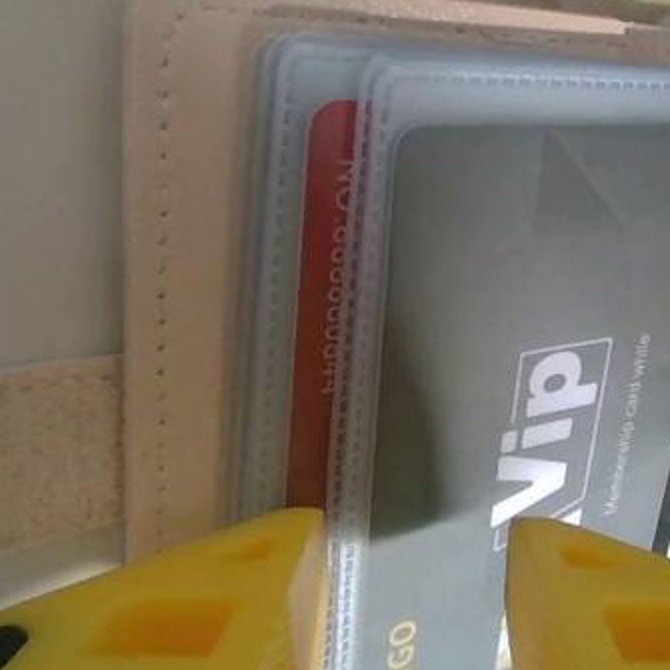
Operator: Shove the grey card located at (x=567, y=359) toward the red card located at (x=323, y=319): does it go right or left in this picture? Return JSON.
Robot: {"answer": "left"}
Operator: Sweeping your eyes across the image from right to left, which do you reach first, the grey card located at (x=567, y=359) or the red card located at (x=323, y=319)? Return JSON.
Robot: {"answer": "the grey card"}
